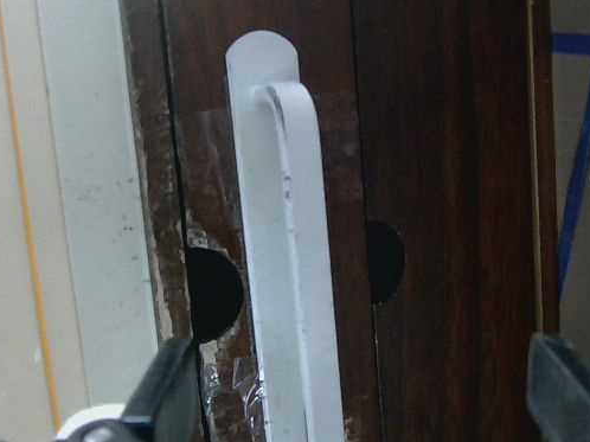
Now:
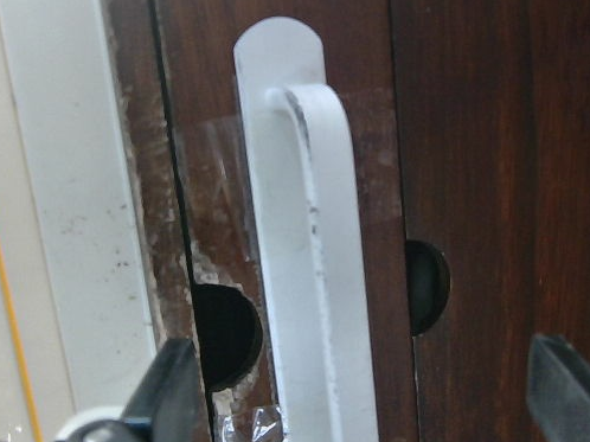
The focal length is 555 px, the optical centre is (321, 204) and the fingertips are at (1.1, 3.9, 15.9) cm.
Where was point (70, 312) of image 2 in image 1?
[82, 267]
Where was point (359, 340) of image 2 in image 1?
[326, 303]
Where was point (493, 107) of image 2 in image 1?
[440, 111]
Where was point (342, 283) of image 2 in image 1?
[312, 249]
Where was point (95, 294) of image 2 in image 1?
[104, 252]
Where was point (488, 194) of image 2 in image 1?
[437, 185]
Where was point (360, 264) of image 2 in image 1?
[326, 236]
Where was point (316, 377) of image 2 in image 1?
[289, 332]
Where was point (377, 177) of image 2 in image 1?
[342, 164]
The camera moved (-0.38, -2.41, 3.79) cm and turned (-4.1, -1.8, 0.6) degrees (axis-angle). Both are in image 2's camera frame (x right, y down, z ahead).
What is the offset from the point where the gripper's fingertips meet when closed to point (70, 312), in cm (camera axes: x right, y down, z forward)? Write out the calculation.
In image 1: (82, 267)
Lens distortion: small
With the camera's turn undone = (82, 267) rotated by (4.1, 1.8, -0.6) degrees = (104, 229)
Shift in y = 229 - 312 = -83 px
Pixels from centre = 229 - 204 = 25 px
Depth = (focal length × move down - pixels from centre × move ahead) / shift = (555 × (-2.41) - 25 × 3.79) / (-83) = (-1337.55 - 94.75) / (-83) = -1432.3 / (-83) = 17.3 cm
Right of the camera = (x - centre x) × depth / focal length = (70 - 321) × 17.3 / 555 = -7.8 cm
Down from the camera = (y - centre y) × depth / focal length = (312 - 204) × 17.3 / 555 = 3.4 cm
From the fingertips = (right, down, depth) - fingertips = (-7.8, 3.4, 17.3) - (1.1, 3.9, 15.9) = (-8.9, -0.5, 1.4) cm
Between the fingers? no
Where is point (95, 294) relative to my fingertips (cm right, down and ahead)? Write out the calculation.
In image 1: (104, 252)
Lens distortion: small
With the camera's turn undone = (104, 252) rotated by (4.1, 1.8, -0.6) degrees = (125, 214)
Shift in y = 214 - 294 = -80 px
Pixels from centre = 214 - 204 = 10 px
Depth = (focal length × move down - pixels from centre × move ahead) / shift = (555 × (-2.41) - 10 × 3.79) / (-80) = (-1337.55 - 37.9) / (-80) = -1375.45 / (-80) = 17.2 cm
Right of the camera = (x - centre x) × depth / focal length = (95 - 321) × 17.2 / 555 = -7.0 cm
Down from the camera = (y - centre y) × depth / focal length = (294 - 204) × 17.2 / 555 = 2.8 cm
From the fingertips = (right, down, depth) - fingertips = (-7.0, 2.8, 17.2) - (1.1, 3.9, 15.9) = (-8.1, -1.1, 1.3) cm
Between the fingers? no
